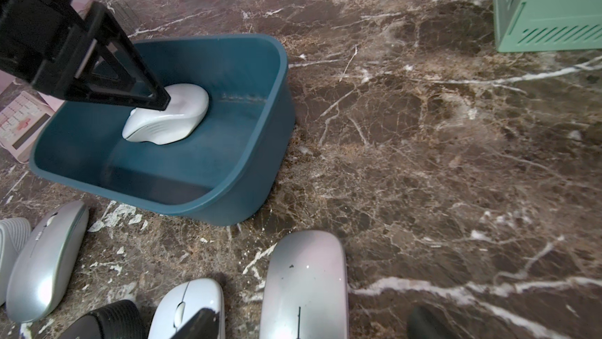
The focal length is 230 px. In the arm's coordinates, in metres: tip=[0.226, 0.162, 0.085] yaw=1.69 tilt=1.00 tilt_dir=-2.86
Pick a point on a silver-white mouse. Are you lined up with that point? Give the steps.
Silver-white mouse: at (303, 333)
Spot straight below the gripper: (332, 324)
Gap right in the image: about -0.018 m
Gap up in the image: about -0.004 m
Image right, in the arm's axes = (cos(yaw), sin(yaw)) = (cos(1.69), sin(1.69)) = (-0.119, 0.993)
Image up, in the arm's axes = (-sin(yaw), cos(yaw)) = (-0.993, -0.119)
Move = gap right * image right + gap up * image up = -0.018 * (-0.119, 0.993) + (-0.004) * (-0.993, -0.119) = (0.006, -0.017) m
New position = tip + move = (0.226, 0.162) + (0.006, -0.017) = (0.232, 0.145) m
Distance to move = sqrt(0.006^2 + (-0.017)^2) = 0.018 m
Lined up (within 0.02 m)? 0.018 < 0.02, so yes
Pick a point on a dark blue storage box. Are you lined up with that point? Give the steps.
Dark blue storage box: at (206, 177)
Spot straight below the gripper: (332, 324)
Gap right in the image: about -0.127 m
Gap up in the image: about 0.124 m
Image right, in the arm's axes = (cos(yaw), sin(yaw)) = (cos(1.69), sin(1.69)) = (-0.119, 0.993)
Image up, in the arm's axes = (-sin(yaw), cos(yaw)) = (-0.993, -0.119)
Move = gap right * image right + gap up * image up = -0.127 * (-0.119, 0.993) + 0.124 * (-0.993, -0.119) = (-0.108, -0.141) m
New position = tip + move = (0.226, 0.162) + (-0.108, -0.141) = (0.118, 0.021) m
Distance to move = sqrt((-0.108)^2 + (-0.141)^2) = 0.178 m
Lined up (within 0.02 m)? 0.178 >= 0.02, so no
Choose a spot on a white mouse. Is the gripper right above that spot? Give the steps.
White mouse: at (155, 126)
Spot straight below the gripper: (332, 324)
Gap right in the image: about -0.189 m
Gap up in the image: about 0.180 m
Image right, in the arm's axes = (cos(yaw), sin(yaw)) = (cos(1.69), sin(1.69)) = (-0.119, 0.993)
Image up, in the arm's axes = (-sin(yaw), cos(yaw)) = (-0.993, -0.119)
Move = gap right * image right + gap up * image up = -0.189 * (-0.119, 0.993) + 0.180 * (-0.993, -0.119) = (-0.156, -0.209) m
New position = tip + move = (0.226, 0.162) + (-0.156, -0.209) = (0.070, -0.047) m
Distance to move = sqrt((-0.156)^2 + (-0.209)^2) = 0.261 m
Lined up (within 0.02 m)? 0.261 >= 0.02, so no
